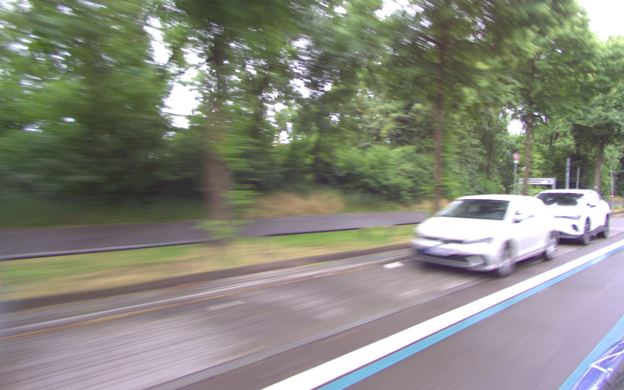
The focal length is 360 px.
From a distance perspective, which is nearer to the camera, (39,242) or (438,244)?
(438,244)

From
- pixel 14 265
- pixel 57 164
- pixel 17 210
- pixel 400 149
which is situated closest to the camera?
pixel 14 265

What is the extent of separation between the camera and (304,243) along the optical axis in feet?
26.5

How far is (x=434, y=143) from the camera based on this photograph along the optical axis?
11915 mm

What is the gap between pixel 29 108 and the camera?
468 inches

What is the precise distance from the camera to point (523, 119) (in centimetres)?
1788

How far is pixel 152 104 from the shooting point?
13.5 metres

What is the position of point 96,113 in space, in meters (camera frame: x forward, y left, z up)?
(10.87, 6.55, 2.38)

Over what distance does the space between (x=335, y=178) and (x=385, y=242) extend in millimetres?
10871

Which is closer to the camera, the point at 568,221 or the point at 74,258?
the point at 74,258

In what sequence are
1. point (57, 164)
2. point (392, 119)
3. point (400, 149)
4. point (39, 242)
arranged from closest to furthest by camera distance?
1. point (39, 242)
2. point (57, 164)
3. point (400, 149)
4. point (392, 119)

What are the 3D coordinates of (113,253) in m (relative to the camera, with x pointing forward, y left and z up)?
(6.29, 3.47, -0.98)

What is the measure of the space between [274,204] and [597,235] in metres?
11.7

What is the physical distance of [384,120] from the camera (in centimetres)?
2644

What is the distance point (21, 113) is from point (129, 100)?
10.8 ft

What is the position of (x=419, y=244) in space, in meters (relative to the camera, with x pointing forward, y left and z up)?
(6.90, -2.10, -0.93)

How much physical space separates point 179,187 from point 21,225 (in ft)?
15.3

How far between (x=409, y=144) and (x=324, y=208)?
8841 millimetres

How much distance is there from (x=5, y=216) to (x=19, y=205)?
15.2 inches

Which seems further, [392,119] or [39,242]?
[392,119]

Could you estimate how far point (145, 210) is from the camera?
1098 centimetres

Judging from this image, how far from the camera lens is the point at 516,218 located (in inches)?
270

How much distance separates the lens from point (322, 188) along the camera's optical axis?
17376 millimetres
